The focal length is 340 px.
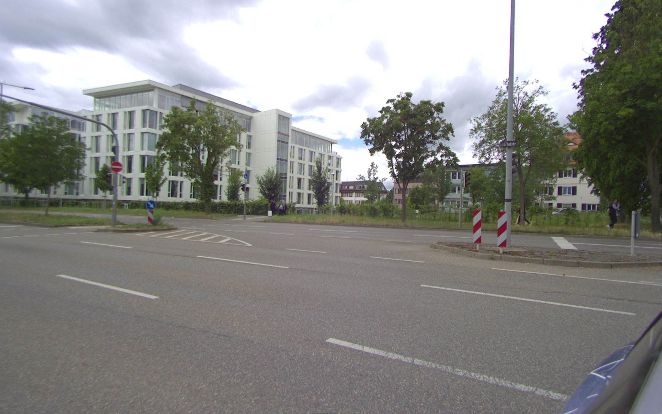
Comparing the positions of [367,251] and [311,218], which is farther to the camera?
[311,218]

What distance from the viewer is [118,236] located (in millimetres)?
13963

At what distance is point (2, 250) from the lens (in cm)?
959

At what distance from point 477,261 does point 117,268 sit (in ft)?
28.0

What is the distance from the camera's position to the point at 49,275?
6.44m

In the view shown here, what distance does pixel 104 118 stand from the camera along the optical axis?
5782 centimetres

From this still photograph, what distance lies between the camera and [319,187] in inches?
1636

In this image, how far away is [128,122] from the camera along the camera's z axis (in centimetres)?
5608

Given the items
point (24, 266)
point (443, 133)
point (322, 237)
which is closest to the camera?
point (24, 266)

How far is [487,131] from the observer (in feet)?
62.6

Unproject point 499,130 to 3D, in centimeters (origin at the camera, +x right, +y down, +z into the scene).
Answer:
(949, -381, 1880)

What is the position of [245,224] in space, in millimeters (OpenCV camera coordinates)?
(-5241, 1356, 22200)

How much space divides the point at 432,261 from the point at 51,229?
17812mm

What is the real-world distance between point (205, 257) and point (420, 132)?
18.9 m

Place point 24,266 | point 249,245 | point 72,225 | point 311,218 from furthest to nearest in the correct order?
point 311,218 > point 72,225 > point 249,245 > point 24,266

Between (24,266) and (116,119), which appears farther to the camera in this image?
(116,119)

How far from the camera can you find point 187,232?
53.7 ft

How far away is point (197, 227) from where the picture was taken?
65.4 ft

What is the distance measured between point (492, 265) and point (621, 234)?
12.4 meters

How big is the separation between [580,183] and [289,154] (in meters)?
54.7

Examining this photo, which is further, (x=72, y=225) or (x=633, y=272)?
(x=72, y=225)

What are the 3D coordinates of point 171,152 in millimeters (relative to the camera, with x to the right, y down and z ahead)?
(-13394, -4226, 29584)

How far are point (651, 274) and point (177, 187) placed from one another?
6069 centimetres
